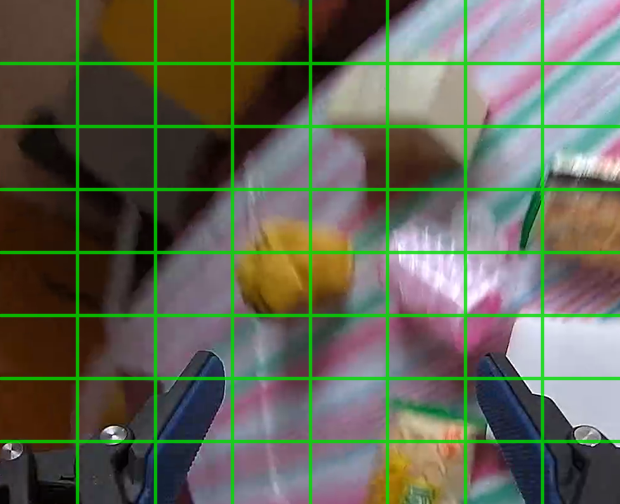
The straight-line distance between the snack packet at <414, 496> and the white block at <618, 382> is 3.9 inches.
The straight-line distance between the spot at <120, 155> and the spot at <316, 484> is 41.6 inches.
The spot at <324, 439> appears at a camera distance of 8.7 inches.
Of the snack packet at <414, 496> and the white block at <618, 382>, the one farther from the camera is the snack packet.
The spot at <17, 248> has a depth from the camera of 47.2 inches.
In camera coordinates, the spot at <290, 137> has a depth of 15.6 inches.
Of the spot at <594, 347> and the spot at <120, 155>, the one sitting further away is the spot at <120, 155>.
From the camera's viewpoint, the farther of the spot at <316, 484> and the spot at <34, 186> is the spot at <34, 186>.
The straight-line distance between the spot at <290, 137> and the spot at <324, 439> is 11.6 inches.
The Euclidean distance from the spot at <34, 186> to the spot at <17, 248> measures 11.2 inches.
